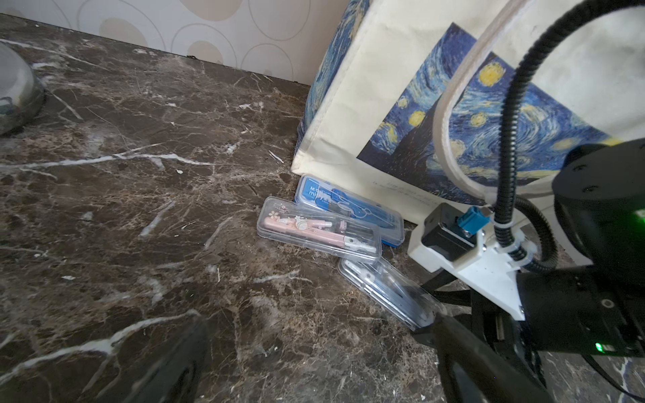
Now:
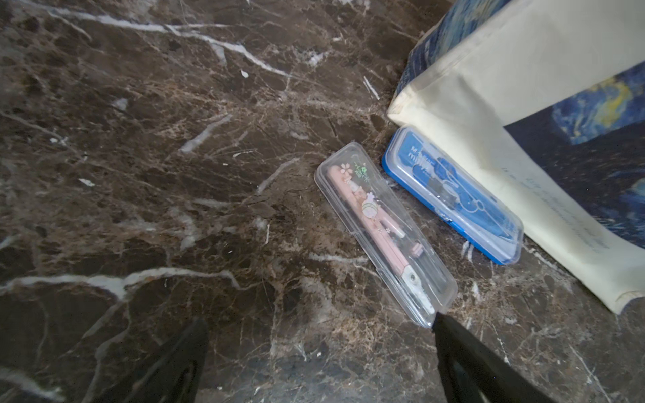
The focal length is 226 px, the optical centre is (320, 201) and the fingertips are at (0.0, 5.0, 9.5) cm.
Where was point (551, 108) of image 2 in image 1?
[369, 141]
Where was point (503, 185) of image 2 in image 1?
[379, 193]
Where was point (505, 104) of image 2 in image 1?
[350, 146]
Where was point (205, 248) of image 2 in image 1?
[171, 298]
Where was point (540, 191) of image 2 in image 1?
[399, 189]
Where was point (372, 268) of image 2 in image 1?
[303, 275]
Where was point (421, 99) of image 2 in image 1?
[310, 155]
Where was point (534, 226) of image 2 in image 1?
[409, 212]
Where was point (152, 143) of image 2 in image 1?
[117, 236]
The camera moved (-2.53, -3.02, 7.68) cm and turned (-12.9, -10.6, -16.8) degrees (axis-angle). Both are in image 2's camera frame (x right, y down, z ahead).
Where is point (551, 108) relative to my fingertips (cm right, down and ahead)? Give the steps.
Same point in image 1: (369, 141)
Lens distortion: small
Without the rotation = (369, 141) rotated by (12.9, 10.6, 16.8) degrees = (448, 103)
Parallax in x = 448 − 551 = -103 px
Pixels from centre = 448 − 320 = 128 px
Depth = (focal length × move right − pixels from centre × move ahead) ÷ parallax = (226 × (-2.53) − 128 × 7.68) ÷ (-103) = (-571.78 − 983.04) ÷ (-103) = -1554.82 ÷ (-103) = 15.1 cm
Right of the camera ≈ 15.5 cm
Down from the camera ≈ -5.8 cm
Offset = (right, down, depth) − fingertips = (15.5, -5.8, 15.1) − (0.0, 5.0, 9.5) = (15.5, -10.8, 5.6) cm
Would closing now pinch that exact spot? no
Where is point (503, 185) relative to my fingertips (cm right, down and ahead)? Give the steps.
Same point in image 1: (379, 193)
Lens distortion: small
Without the rotation = (379, 193) rotated by (12.9, 10.6, 16.8) degrees = (436, 165)
Parallax in x = 436 − 503 = -67 px
Pixels from centre = 436 − 320 = 116 px
Depth = (focal length × move right − pixels from centre × move ahead) ÷ parallax = (226 × (-2.53) − 116 × 7.68) ÷ (-67) = (-571.78 − 890.88) ÷ (-67) = -1462.66 ÷ (-67) = 21.8 cm
Right of the camera ≈ 17.7 cm
Down from the camera ≈ -1.4 cm
Offset = (right, down, depth) − fingertips = (17.7, -1.4, 21.8) − (0.0, 5.0, 9.5) = (17.7, -6.4, 12.3) cm
Would closing now pinch that exact spot? no
